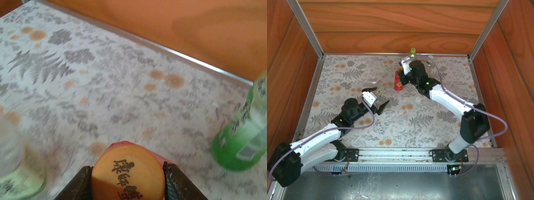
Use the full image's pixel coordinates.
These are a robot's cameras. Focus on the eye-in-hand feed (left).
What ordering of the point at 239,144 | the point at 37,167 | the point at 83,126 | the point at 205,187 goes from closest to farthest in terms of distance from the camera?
the point at 37,167
the point at 239,144
the point at 205,187
the point at 83,126

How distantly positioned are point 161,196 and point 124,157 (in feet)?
0.068

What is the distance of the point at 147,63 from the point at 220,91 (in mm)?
163

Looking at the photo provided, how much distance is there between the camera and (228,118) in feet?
1.274

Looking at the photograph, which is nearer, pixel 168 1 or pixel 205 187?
pixel 205 187

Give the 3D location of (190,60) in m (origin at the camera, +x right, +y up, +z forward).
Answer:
(0.130, 0.090, 0.488)

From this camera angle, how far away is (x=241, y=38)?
0.423 m

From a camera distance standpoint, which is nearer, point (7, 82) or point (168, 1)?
point (7, 82)

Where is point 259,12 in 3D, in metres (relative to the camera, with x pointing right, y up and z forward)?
(0.221, 0.153, 0.378)

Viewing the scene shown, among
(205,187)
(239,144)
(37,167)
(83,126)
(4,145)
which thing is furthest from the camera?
(83,126)

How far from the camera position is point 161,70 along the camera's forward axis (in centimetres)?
45.7

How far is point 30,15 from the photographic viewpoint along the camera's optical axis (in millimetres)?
574

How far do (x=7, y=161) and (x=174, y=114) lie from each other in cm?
28.0

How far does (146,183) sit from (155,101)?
1.085ft

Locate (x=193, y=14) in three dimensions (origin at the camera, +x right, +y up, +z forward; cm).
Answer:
(12.4, 17.8, 44.2)

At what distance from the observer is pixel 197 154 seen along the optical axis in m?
0.343

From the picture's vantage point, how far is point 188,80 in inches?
17.40

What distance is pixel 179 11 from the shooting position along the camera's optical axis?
17.84 inches

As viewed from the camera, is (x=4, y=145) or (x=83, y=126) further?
(x=83, y=126)

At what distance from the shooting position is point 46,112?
38.2cm

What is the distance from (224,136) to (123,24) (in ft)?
1.283

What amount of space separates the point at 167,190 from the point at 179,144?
28.2cm

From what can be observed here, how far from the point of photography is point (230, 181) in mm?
319
